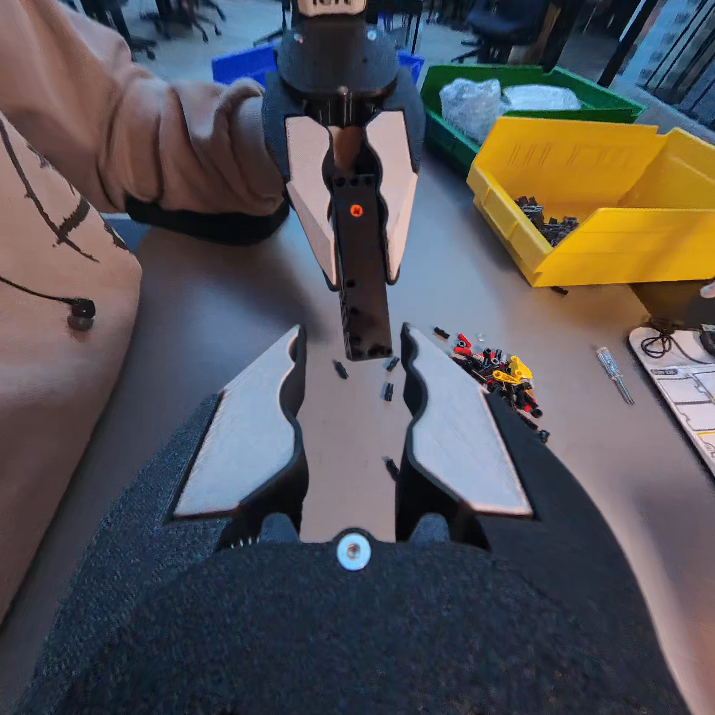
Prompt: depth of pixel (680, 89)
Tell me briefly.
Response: Somewhere near 142.5 inches.

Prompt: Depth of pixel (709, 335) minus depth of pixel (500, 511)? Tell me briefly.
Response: Around 10.0 inches deeper.

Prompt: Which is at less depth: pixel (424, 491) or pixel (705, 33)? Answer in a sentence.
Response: That's pixel (424, 491).

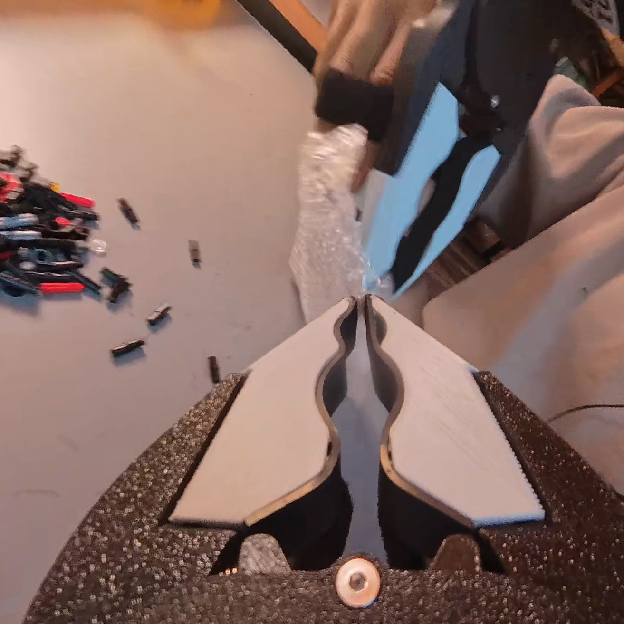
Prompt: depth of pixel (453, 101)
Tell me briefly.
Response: Somewhere near 6.5 inches.

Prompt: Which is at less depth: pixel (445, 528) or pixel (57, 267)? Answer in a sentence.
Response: That's pixel (445, 528).

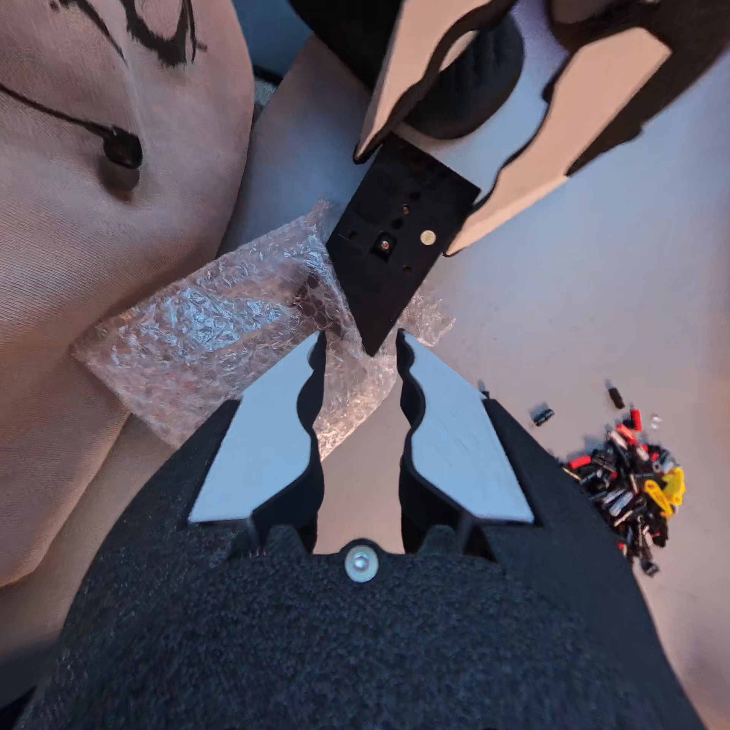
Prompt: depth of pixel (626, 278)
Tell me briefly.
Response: Somewhere near 9.8 inches.

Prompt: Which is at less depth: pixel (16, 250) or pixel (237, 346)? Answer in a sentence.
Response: That's pixel (16, 250).

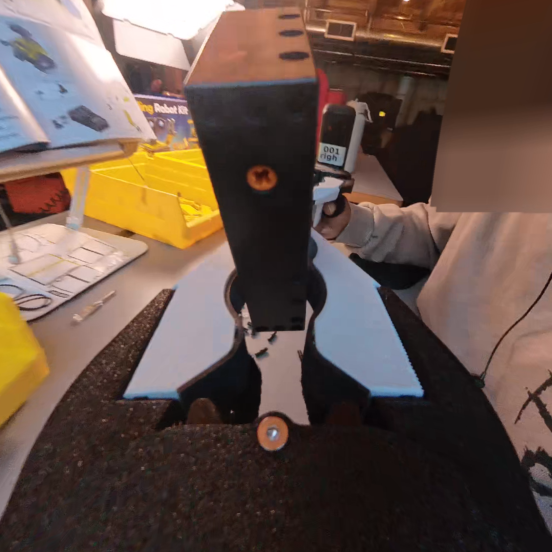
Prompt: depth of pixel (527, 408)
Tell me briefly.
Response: Somewhere near 8.7 inches.

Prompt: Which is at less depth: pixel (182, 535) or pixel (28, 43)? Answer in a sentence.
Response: That's pixel (182, 535).

